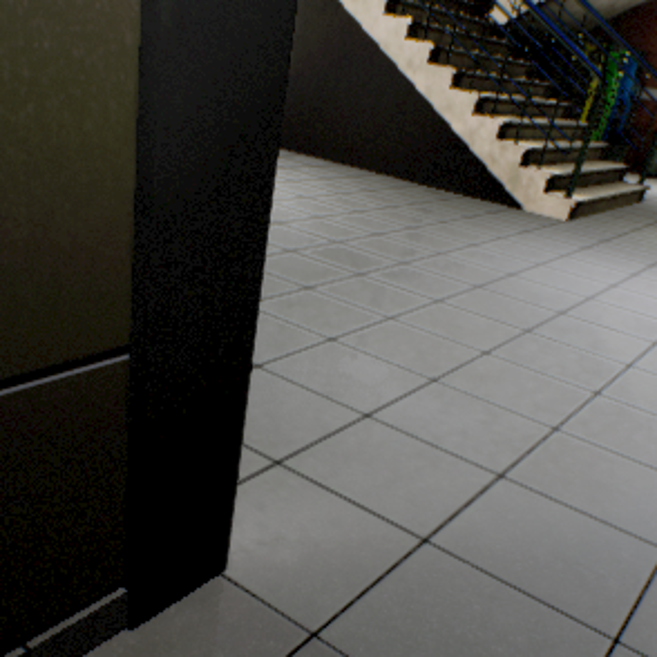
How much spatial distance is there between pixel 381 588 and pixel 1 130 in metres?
1.23

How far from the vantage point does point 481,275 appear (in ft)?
15.1

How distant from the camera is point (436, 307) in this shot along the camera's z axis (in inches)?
151

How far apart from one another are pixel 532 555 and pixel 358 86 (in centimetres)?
695

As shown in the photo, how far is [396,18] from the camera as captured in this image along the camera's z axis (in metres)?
7.64

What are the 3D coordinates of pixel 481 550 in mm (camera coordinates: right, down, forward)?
(398, 590, 1831)

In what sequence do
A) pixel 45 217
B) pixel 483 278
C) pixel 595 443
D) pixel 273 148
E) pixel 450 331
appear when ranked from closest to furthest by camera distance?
pixel 45 217
pixel 273 148
pixel 595 443
pixel 450 331
pixel 483 278

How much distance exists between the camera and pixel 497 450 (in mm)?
2400

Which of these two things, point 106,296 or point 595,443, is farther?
point 595,443

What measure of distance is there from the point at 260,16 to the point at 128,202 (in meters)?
0.34

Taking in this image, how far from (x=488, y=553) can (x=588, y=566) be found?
27 centimetres

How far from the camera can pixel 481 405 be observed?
273 cm

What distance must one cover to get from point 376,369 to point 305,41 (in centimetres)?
634

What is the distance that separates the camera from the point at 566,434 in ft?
8.56

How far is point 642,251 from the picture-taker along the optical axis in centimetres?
620

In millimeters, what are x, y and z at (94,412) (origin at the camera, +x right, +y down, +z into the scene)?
(-384, 141, 1138)

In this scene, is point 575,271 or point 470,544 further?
point 575,271

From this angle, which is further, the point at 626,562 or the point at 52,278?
the point at 626,562

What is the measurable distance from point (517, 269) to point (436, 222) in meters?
1.23

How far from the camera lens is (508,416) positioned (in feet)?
8.77

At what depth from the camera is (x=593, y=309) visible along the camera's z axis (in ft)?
14.0

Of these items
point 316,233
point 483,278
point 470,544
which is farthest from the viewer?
point 316,233

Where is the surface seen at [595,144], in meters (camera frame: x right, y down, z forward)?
(3.01, -1.99, 9.00)
